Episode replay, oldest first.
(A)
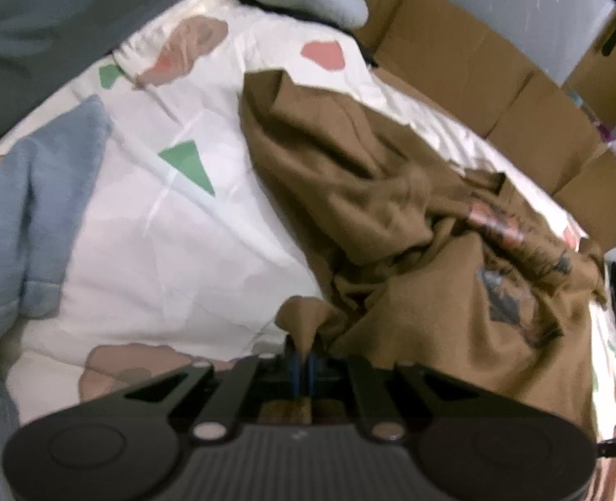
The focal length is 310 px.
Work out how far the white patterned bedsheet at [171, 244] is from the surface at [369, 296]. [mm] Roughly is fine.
I get 132 millimetres.
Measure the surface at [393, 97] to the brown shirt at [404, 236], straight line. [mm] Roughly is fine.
roughly 318 millimetres
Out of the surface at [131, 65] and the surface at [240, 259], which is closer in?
That's the surface at [240, 259].
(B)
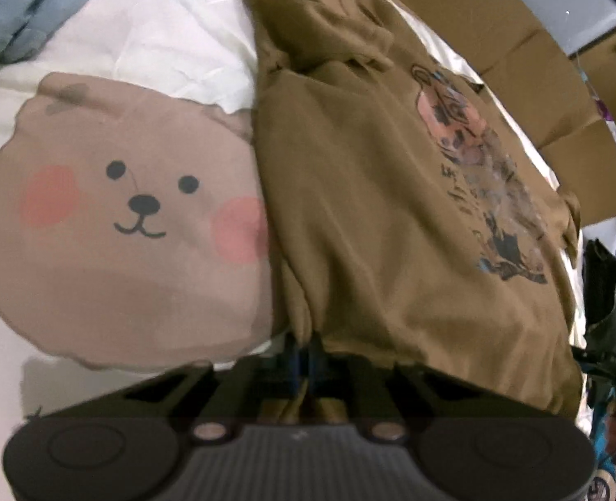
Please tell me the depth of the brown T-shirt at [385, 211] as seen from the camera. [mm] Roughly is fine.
Maybe 178 millimetres.
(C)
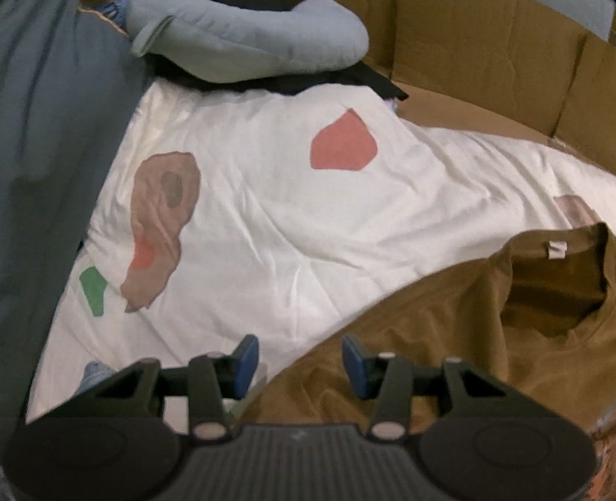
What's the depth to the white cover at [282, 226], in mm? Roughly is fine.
240 millimetres.
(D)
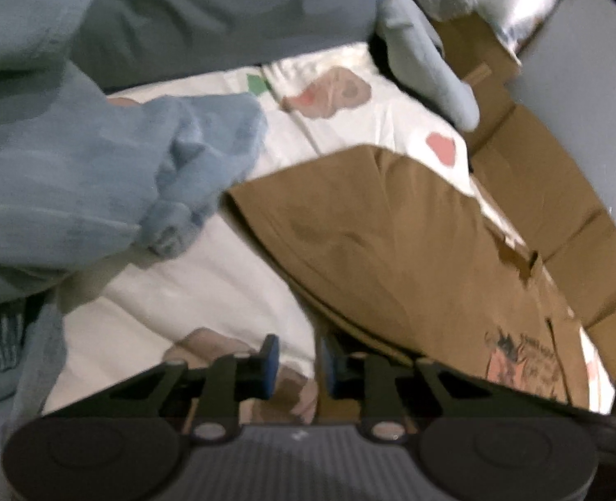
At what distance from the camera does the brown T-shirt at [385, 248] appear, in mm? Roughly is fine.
242 millimetres from the camera.
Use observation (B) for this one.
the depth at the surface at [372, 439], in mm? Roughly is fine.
That's 55 millimetres.
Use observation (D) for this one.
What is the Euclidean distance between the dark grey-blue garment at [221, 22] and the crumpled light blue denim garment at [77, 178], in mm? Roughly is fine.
roughly 253 millimetres
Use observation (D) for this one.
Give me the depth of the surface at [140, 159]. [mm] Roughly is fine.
Around 146 millimetres.
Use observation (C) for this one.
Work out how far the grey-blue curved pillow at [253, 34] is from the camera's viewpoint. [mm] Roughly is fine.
233 millimetres, roughly.
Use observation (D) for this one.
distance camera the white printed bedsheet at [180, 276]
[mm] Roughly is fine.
Maybe 172 millimetres.
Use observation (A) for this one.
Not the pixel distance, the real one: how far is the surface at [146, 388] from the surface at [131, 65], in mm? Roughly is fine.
roughly 368 millimetres
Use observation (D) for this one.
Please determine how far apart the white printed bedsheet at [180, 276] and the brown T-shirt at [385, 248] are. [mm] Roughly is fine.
The distance is about 156 millimetres.
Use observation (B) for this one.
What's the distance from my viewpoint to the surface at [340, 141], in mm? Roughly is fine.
184 millimetres.
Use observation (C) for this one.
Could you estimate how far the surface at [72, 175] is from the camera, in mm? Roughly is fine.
Its depth is about 211 millimetres.
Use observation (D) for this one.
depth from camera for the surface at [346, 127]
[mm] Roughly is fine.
Around 351 millimetres.
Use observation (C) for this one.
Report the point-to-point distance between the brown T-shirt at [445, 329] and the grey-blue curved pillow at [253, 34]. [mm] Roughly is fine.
About 295 millimetres apart.
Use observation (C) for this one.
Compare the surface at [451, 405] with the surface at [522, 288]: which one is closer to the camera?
The surface at [451, 405] is closer to the camera.
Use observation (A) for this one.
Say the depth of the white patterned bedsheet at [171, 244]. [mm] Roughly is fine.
192 millimetres.
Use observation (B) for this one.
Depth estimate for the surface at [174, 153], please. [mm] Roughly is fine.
150 millimetres.
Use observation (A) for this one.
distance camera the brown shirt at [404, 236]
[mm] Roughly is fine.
Roughly 190 millimetres.
